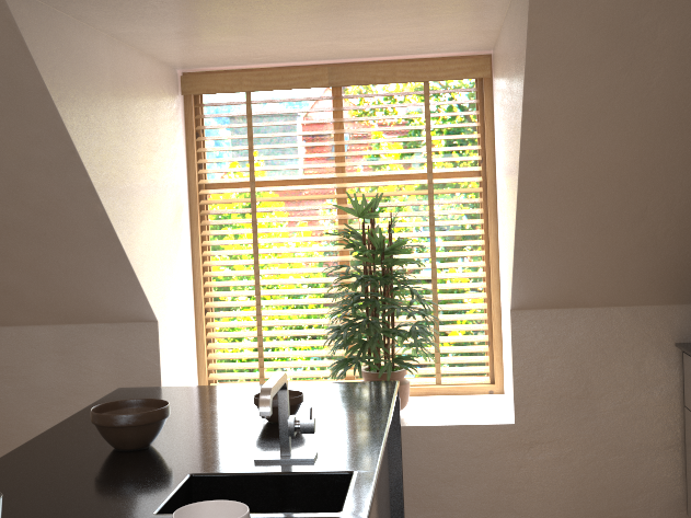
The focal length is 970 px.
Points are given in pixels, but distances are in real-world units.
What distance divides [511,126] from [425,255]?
117 centimetres

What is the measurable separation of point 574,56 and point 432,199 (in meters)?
1.69

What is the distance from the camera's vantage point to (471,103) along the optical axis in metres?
4.40

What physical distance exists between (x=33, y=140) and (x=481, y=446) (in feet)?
6.88

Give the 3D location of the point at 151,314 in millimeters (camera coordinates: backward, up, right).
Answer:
(-4008, -230, -801)

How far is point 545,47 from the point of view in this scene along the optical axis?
2.79m

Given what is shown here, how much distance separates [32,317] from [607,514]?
98.0 inches

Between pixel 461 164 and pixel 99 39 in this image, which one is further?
pixel 461 164

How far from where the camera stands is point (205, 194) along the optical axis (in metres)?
4.54

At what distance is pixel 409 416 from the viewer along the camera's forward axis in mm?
4144

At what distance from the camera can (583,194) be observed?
3.32 metres

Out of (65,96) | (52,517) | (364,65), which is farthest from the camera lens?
(364,65)

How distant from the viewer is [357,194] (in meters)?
4.51

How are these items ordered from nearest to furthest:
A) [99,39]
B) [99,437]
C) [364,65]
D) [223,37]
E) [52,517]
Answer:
[52,517], [99,437], [99,39], [223,37], [364,65]

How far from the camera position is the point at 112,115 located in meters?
3.57

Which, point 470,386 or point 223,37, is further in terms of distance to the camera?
point 470,386

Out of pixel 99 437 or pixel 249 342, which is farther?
pixel 249 342

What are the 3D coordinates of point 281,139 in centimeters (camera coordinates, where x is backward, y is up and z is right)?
(-463, 57, -30)

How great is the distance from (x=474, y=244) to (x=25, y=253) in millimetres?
1963

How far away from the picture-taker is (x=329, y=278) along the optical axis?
455 centimetres

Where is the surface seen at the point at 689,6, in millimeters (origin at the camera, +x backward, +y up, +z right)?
(-2660, 694, 943)

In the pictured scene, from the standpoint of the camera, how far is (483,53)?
4409 mm

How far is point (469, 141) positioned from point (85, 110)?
6.32 ft
